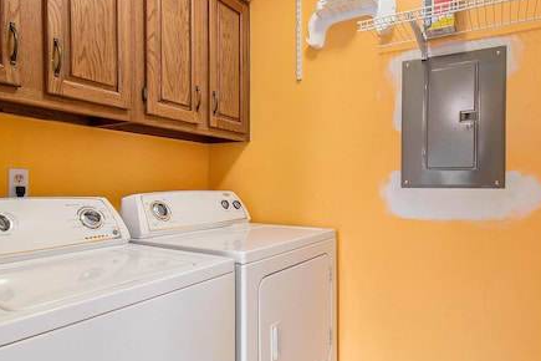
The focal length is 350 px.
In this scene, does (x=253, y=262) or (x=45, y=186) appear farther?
(x=45, y=186)

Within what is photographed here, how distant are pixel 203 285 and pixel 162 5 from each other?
1.22 m

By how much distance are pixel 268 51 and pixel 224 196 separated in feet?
2.86

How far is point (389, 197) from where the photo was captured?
1.74 meters

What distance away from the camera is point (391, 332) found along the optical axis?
67.8 inches

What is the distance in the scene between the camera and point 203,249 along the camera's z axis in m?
1.26

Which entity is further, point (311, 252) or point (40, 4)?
point (311, 252)

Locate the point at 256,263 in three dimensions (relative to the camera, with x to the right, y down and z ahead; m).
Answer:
(-0.05, 0.29, 1.22)

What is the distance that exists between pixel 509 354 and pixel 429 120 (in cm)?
108

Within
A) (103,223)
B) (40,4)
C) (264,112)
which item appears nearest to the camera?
(40,4)

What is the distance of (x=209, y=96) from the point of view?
5.97 ft

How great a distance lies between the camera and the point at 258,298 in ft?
4.00

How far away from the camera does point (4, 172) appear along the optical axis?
1.38 meters

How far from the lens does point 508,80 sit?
4.94ft

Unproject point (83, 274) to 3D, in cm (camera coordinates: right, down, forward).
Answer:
(-51, 26, 96)

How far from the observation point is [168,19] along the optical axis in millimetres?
1587

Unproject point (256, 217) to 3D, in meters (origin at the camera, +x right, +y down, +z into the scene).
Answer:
(-0.08, 0.23, 2.14)

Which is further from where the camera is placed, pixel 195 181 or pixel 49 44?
pixel 195 181

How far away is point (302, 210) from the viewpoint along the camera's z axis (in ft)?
6.50

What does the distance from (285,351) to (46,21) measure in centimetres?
144

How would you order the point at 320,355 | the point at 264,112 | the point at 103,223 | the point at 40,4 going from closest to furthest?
the point at 40,4, the point at 103,223, the point at 320,355, the point at 264,112

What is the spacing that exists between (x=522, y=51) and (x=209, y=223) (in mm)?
1581

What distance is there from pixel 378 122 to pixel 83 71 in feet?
4.29
